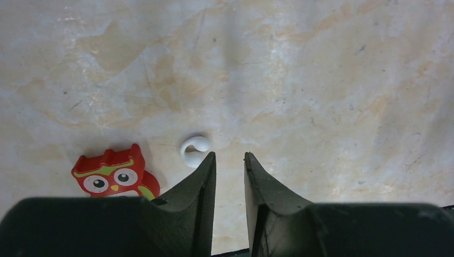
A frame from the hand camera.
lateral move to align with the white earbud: left: 1.3 inches
